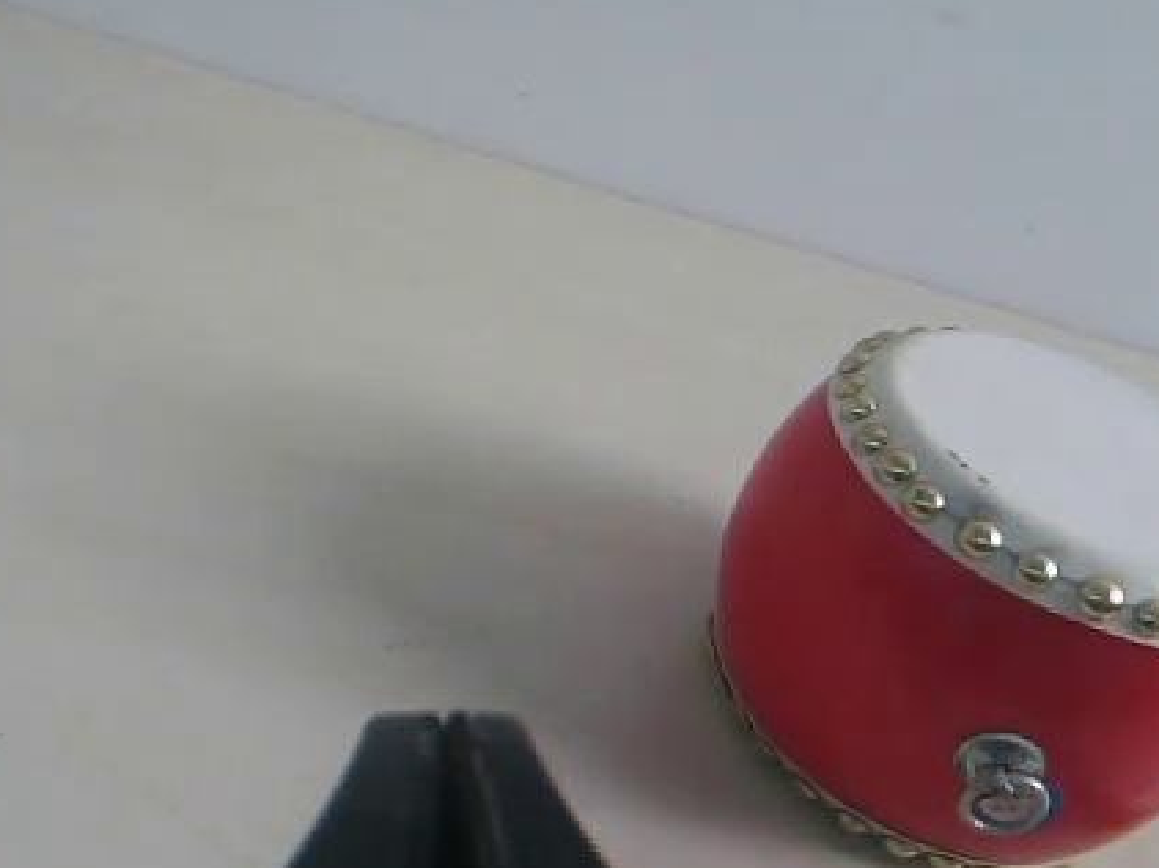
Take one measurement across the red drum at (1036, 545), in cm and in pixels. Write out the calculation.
True span ≈ 13.7 cm
Opposite edges: (839, 810), (1148, 397)
Span in pixels = √((1148 - 839)² + (810 - 397)²) = 516 px
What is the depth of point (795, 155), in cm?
62.5
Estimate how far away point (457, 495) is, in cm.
42.9
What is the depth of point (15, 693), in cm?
32.4
